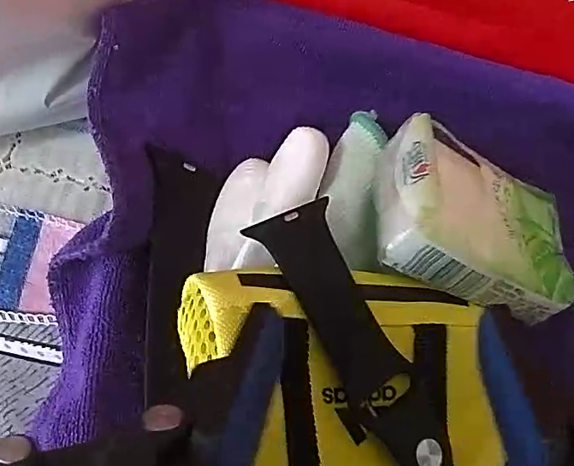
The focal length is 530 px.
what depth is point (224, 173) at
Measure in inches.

6.9 inches

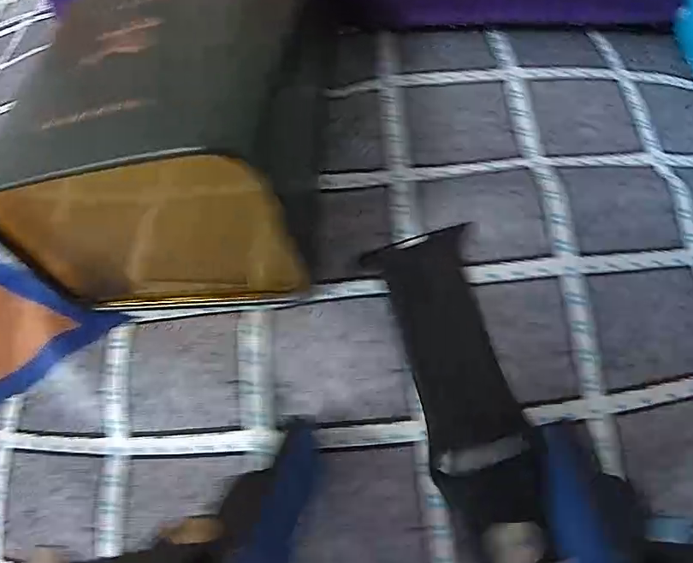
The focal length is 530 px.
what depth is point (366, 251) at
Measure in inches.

5.7 inches

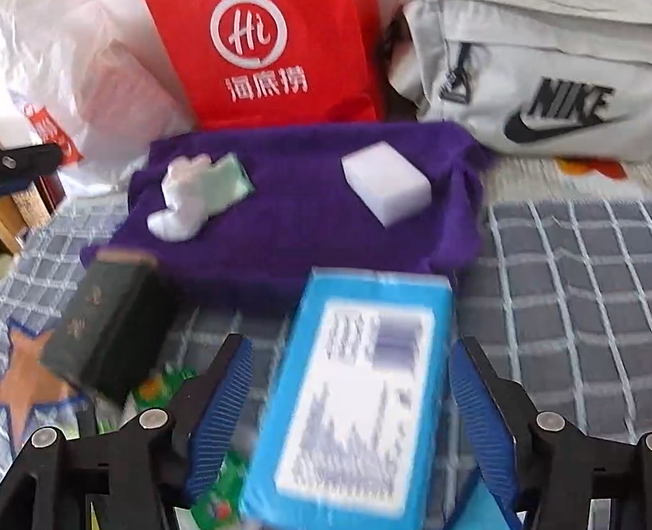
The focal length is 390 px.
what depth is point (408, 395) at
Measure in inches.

7.6 inches

